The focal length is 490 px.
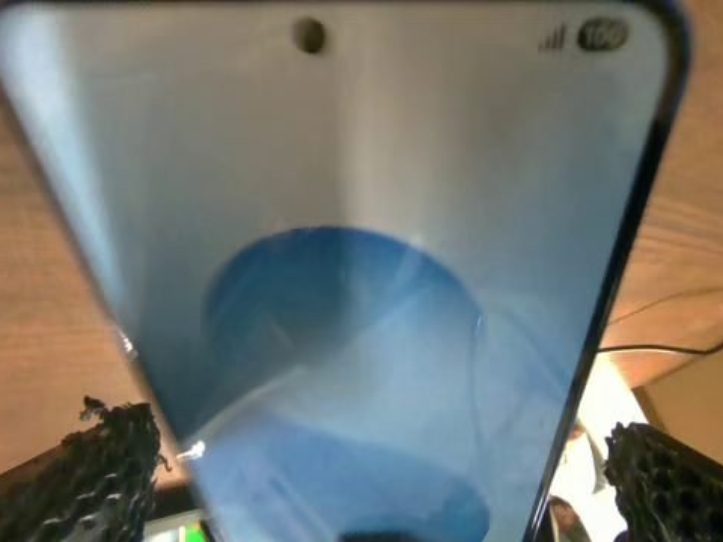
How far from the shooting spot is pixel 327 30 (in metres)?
0.100

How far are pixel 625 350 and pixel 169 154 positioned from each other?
51.2cm

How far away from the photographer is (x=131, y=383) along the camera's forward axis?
0.688 feet

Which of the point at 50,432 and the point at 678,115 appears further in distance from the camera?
the point at 50,432

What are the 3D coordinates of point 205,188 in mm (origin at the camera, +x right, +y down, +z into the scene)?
(-37, -20, 119)

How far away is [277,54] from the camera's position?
0.102 meters

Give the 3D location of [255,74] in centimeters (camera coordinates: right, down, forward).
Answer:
(-2.2, -4.1, 10.3)

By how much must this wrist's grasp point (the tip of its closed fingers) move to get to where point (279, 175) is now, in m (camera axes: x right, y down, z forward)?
(-0.025, -0.057, 0.025)

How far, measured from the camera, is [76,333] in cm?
16.8

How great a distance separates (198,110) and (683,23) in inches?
5.30

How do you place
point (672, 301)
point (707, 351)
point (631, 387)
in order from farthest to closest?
point (631, 387) → point (707, 351) → point (672, 301)

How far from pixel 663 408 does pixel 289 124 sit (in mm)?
938

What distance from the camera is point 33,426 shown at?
0.706 feet

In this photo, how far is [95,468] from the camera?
0.081 metres

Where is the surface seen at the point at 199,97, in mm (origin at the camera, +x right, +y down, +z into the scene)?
(-34, -36, 104)

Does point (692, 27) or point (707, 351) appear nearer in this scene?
point (692, 27)

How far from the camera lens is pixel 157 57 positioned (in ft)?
0.317

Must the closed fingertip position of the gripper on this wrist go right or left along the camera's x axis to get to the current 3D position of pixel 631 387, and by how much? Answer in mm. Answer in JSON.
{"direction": "right", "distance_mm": 443}

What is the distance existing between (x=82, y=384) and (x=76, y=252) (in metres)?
0.085

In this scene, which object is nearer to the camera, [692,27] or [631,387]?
[692,27]

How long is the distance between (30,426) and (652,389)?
3.002 ft

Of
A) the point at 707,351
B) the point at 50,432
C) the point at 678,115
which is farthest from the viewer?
the point at 707,351

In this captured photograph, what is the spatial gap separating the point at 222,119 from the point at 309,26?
27 millimetres

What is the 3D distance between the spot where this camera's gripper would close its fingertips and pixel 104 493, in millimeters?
49

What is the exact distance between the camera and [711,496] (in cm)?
6.7

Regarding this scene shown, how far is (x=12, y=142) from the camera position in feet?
0.346

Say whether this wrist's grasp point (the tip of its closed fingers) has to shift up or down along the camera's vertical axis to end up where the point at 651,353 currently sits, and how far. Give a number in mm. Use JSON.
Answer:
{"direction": "down", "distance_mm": 64}
